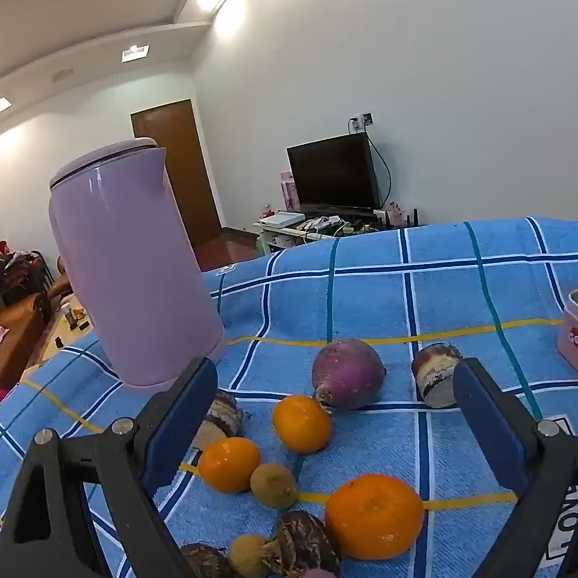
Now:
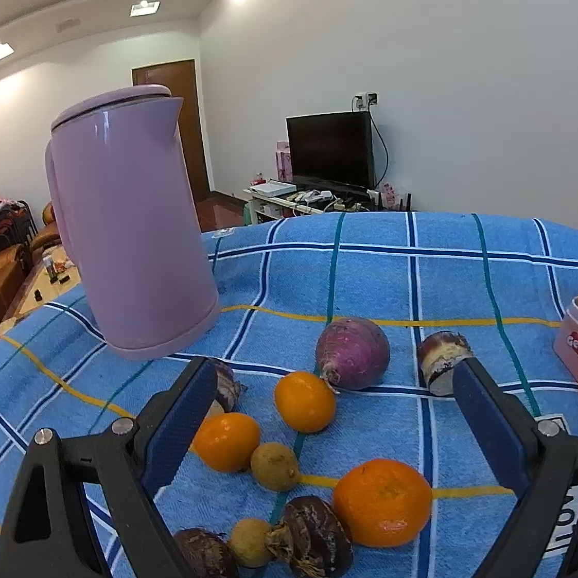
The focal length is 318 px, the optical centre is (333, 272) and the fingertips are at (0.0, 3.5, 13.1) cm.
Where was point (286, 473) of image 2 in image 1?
[283, 491]
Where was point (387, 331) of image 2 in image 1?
[382, 349]
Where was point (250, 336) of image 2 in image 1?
[254, 366]
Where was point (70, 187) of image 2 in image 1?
[73, 241]
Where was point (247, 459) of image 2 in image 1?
[247, 479]
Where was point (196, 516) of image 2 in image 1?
[204, 534]
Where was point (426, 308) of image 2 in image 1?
[424, 322]
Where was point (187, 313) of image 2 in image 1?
[194, 349]
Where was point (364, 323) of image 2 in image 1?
[353, 344]
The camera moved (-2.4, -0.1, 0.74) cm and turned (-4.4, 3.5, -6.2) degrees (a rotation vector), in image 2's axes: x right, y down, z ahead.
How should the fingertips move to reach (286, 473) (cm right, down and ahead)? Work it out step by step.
Same point in image 1: (283, 491)
Lens distortion: too large to triangulate
Estimated depth ≈ 14.1 cm
Right of the camera ≈ -2.4 cm
Down from the camera ≈ 10.5 cm
Offset = (right, down, depth) - fingertips = (-2.4, 10.5, 14.1) - (0.0, 3.5, 13.1) = (-2.4, 7.0, 1.0) cm
Between the fingers? no
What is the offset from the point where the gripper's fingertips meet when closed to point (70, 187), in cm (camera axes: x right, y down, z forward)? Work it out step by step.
Same point in image 1: (73, 241)
Lens distortion: large, but it has little effect on this depth
With the camera's turn undone = (73, 241) rotated by (4.4, -3.5, 6.2) degrees = (41, 183)
Shift in x = 41 - 70 = -29 px
Pixels from centre = 41 - 333 = -292 px
Depth = (focal length * move right - pixels from centre * move ahead) / shift = (318 * (-2.4) - (-292) * 0.74) / (-29) = (-763.2 - (-216.08)) / (-29) = -547.12 / (-29) = 18.9 cm
Right of the camera ≈ -21.9 cm
Down from the camera ≈ -7.1 cm
Offset = (right, down, depth) - fingertips = (-21.9, -7.1, 18.9) - (0.0, 3.5, 13.1) = (-21.9, -10.6, 5.8) cm
Between the fingers? no
